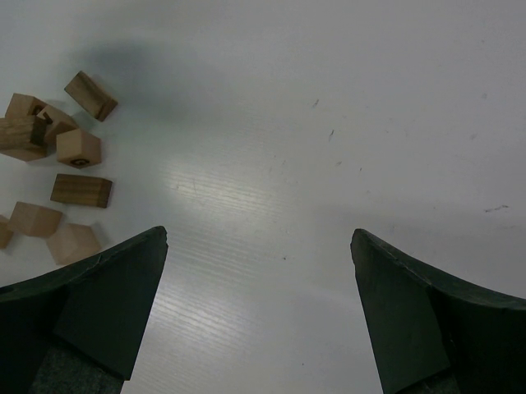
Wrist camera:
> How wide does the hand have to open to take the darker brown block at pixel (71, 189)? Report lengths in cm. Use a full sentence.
The darker brown block at pixel (71, 189) is approximately 2.9 centimeters in width.
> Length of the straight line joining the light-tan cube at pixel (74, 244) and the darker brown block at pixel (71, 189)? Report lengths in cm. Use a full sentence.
The segment joining the light-tan cube at pixel (74, 244) and the darker brown block at pixel (71, 189) has a length of 6.6 centimeters.
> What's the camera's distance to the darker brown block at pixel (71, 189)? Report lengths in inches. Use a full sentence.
The estimated depth of the darker brown block at pixel (71, 189) from the camera is 13.1 inches.
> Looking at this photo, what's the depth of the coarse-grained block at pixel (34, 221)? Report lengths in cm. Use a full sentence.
The camera sees the coarse-grained block at pixel (34, 221) at a depth of 31.7 centimeters.
